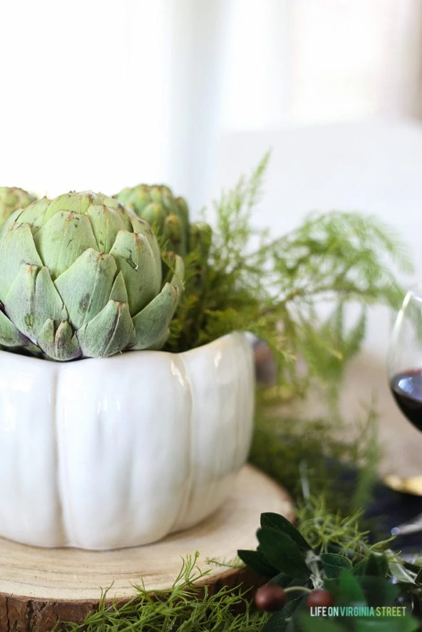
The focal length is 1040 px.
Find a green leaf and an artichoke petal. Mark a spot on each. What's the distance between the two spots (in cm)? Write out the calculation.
Green leaf: at (282, 552), depth ≈ 52.6 cm
Artichoke petal: at (136, 268), depth ≈ 55.4 cm
Difference across the image ≈ 16.3 cm
Depth difference = 55.4 − 52.6 = 2.8 cm
Distance = √(difference across the image² + depth difference²) = √(16.3² + 2.8²) = 16.5 cm
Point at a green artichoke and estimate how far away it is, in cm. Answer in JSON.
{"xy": [167, 218], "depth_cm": 62.2}
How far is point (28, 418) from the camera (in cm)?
56.4
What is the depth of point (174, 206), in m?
0.629
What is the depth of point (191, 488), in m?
0.607
